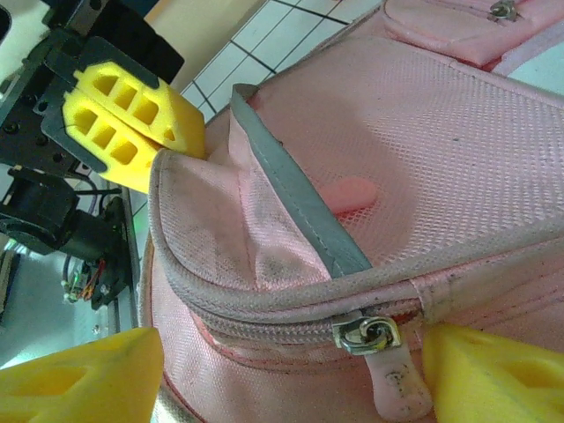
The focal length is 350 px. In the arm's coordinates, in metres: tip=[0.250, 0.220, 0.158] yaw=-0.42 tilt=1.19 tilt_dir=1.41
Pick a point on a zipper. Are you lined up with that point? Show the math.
Zipper: at (265, 318)
Spot straight below the gripper: (289, 343)
Error right in the picture: about 0.002 m
Error up in the picture: about 0.003 m
Picture right, in the arm's axes = (cos(yaw), sin(yaw)) = (cos(-0.42), sin(-0.42)) = (0.913, -0.408)
Picture up, in the arm's axes = (-sin(yaw), cos(yaw)) = (0.408, 0.913)
Move = error right * picture right + error up * picture up = 0.002 * (0.913, -0.408) + 0.003 * (0.408, 0.913) = (0.003, 0.002) m
Target = tip + move = (0.250, 0.220) + (0.003, 0.002) = (0.253, 0.222) m
Distance to move = sqrt(0.003^2 + 0.002^2) = 0.004 m
Lined up (within 0.02 m)? 0.004 < 0.02, so yes
